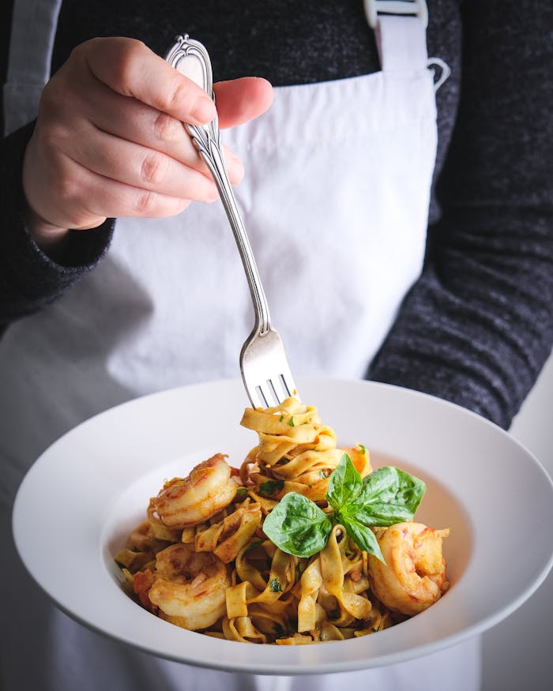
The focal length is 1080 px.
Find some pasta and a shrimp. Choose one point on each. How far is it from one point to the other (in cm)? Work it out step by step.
Pasta: at (290, 547), depth ≈ 48.4 cm
Shrimp: at (409, 568), depth ≈ 48.7 cm
Offset in the image plane ≈ 5.5 cm
Depth offset = 48.7 - 48.4 = 0.3 cm
Total distance = sqrt(offset in the image plane^2 + depth offset^2) = sqrt(5.5^2 + 0.3^2) = 5.5 cm
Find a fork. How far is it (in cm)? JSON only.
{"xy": [263, 337], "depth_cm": 54.3}
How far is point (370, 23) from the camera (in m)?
0.64
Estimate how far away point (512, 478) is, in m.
0.53
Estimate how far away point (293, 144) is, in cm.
65.7
